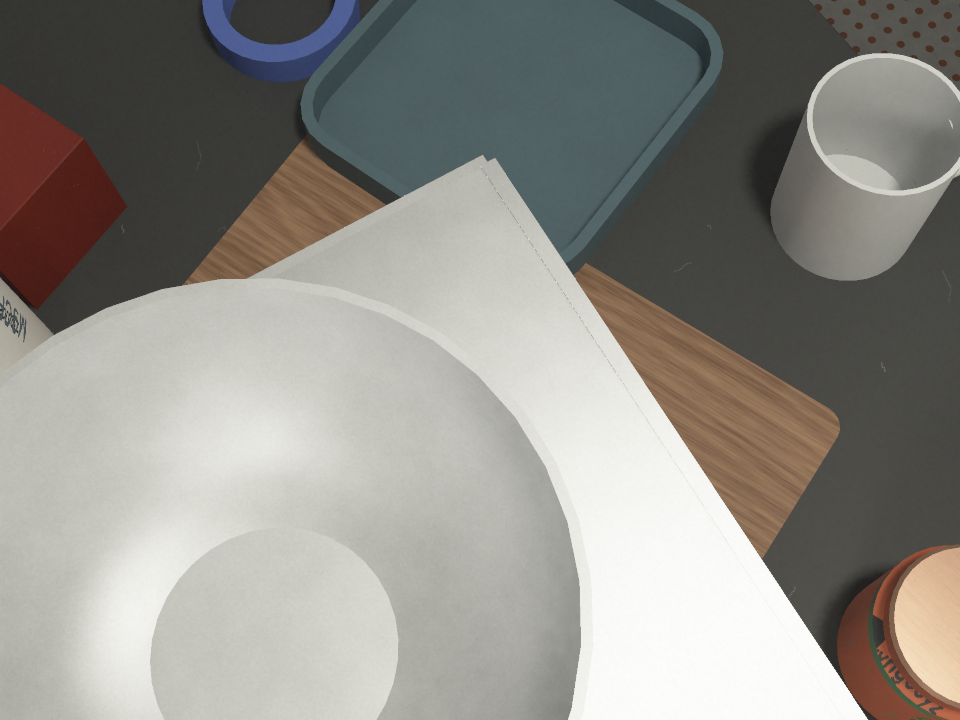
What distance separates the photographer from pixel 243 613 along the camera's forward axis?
0.388 m

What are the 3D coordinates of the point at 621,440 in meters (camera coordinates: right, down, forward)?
(0.045, 0.026, 0.407)

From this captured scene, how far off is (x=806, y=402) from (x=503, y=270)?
0.388 meters

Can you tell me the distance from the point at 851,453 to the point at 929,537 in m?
0.064

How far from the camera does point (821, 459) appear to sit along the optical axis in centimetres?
75.2

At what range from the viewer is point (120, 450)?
383 millimetres

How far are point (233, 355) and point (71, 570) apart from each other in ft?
0.264

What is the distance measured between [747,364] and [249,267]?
315 mm

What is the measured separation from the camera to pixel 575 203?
81.2 cm

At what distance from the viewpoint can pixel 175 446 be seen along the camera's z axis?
0.390 m

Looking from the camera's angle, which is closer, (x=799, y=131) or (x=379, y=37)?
(x=799, y=131)

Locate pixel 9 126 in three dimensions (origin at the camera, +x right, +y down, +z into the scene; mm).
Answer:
(-275, -136, 749)

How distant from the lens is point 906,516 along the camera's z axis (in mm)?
739

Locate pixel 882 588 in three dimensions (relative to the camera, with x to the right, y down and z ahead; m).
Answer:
(0.202, 0.114, 0.642)

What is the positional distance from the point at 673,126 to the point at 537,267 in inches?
15.83

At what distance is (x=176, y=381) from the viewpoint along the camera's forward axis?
379mm

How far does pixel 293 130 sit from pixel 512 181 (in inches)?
5.90

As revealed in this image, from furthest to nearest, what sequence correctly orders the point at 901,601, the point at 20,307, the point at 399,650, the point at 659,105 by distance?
1. the point at 659,105
2. the point at 20,307
3. the point at 901,601
4. the point at 399,650

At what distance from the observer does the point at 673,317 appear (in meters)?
0.786

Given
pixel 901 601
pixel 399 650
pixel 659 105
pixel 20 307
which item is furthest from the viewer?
pixel 659 105

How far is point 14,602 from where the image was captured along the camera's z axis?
36.8 centimetres

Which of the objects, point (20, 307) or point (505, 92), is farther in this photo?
point (505, 92)
